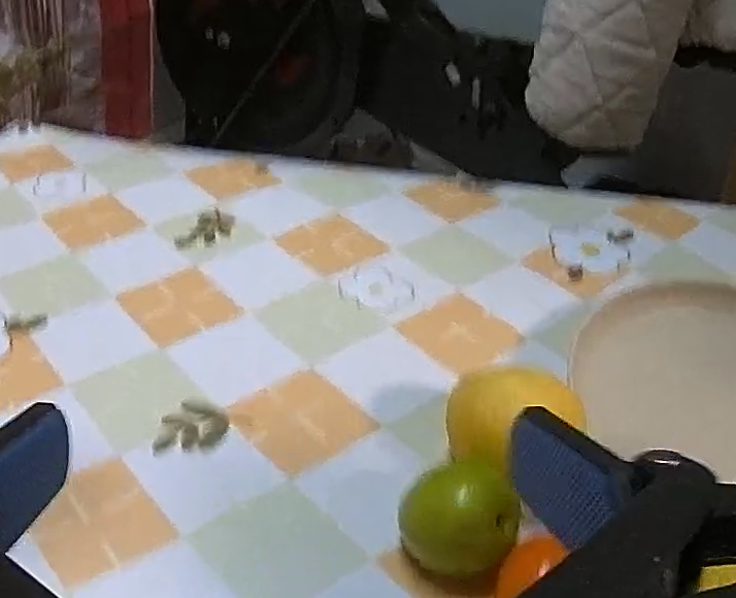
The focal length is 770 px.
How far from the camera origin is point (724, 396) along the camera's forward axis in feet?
1.277

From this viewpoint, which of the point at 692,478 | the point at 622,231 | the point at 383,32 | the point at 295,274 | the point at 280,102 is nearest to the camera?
the point at 692,478

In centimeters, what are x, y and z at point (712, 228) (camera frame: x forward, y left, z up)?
(53.9, -26.1, 4.8)

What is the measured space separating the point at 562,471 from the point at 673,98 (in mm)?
1302

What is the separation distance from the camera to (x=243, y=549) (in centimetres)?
30.7

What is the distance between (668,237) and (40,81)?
843mm

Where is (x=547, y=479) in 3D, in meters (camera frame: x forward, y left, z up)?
(0.127, -0.031, -0.031)

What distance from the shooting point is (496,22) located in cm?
138.9

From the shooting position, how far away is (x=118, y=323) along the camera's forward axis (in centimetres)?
41.0

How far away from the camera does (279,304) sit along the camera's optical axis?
43.5cm

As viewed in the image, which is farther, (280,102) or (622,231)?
(280,102)

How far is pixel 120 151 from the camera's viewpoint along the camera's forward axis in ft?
1.861

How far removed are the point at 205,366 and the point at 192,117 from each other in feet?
3.921

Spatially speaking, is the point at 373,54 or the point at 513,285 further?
the point at 373,54

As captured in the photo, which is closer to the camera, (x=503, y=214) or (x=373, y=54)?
(x=503, y=214)

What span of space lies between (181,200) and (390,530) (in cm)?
29.2

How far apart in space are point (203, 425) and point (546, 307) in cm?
21.3

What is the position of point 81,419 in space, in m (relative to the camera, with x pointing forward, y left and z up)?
(0.352, 0.137, -0.060)

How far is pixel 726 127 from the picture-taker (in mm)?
1239

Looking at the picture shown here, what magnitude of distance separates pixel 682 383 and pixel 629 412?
0.044 meters

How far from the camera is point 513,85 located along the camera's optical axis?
1.090 metres

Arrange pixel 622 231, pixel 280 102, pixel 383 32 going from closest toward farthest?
pixel 622 231 < pixel 383 32 < pixel 280 102

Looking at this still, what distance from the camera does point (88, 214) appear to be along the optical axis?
1.610 feet
